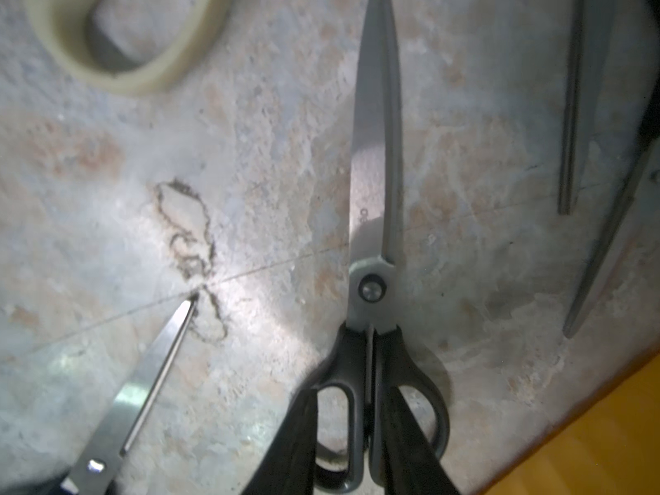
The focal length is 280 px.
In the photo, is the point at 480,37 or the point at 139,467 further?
the point at 139,467

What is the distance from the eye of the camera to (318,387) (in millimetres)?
97

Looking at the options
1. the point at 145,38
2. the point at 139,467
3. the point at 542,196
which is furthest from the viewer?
the point at 139,467

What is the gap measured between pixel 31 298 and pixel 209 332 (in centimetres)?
5.7

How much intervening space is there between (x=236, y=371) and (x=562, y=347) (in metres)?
0.140

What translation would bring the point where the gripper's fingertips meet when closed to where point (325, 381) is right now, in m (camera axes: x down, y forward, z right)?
(-0.006, 0.001, -0.007)

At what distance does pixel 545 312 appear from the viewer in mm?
112

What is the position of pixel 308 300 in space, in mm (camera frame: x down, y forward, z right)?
(18, 105, -8)

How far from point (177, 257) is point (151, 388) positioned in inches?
2.14

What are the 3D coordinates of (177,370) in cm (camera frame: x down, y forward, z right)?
(4.4, 11.1, -5.8)

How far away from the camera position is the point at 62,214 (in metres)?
0.090

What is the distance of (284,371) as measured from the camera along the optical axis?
0.115 meters

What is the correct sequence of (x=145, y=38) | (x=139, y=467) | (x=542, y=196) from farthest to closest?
(x=139, y=467)
(x=542, y=196)
(x=145, y=38)

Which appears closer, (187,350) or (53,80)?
(53,80)

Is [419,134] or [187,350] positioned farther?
[187,350]

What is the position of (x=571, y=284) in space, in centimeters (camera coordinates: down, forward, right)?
(1.4, 10.9, 9.8)

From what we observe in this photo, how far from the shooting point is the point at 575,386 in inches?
4.89

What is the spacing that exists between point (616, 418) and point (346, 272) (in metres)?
0.125

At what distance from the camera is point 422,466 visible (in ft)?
0.203

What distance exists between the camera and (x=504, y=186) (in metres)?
0.094

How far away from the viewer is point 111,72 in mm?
78

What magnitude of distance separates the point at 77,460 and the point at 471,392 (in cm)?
16.9

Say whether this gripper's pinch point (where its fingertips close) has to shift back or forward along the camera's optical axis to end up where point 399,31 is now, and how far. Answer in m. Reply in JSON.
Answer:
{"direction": "back", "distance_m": 0.018}

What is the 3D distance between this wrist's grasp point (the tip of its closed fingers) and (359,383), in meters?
0.007

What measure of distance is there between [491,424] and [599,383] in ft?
0.172

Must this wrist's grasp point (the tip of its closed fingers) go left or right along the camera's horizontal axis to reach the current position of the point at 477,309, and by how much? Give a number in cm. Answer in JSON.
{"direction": "right", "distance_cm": 5.5}

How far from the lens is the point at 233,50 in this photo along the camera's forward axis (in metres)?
0.077
